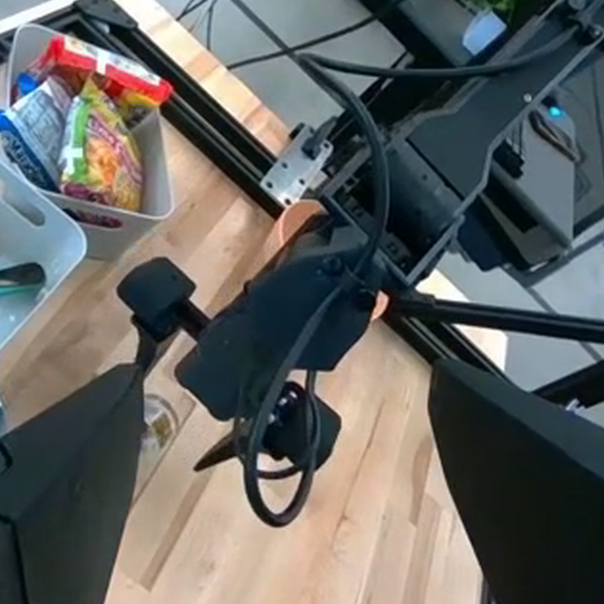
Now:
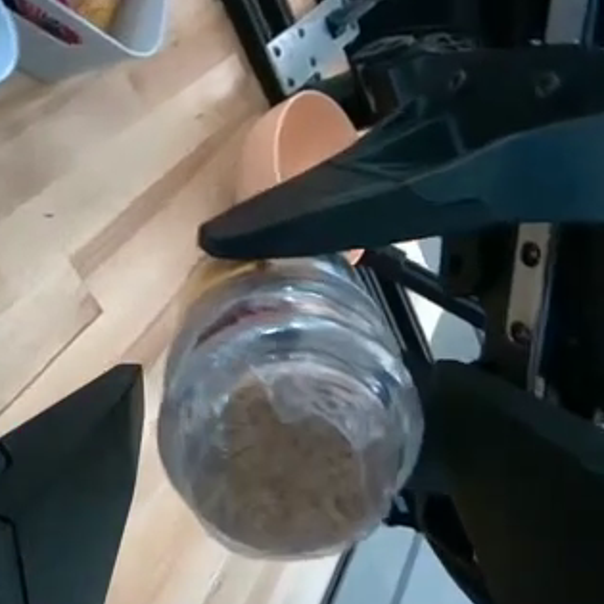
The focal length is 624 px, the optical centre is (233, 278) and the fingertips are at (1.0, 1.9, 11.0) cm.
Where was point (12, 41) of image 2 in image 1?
[83, 240]
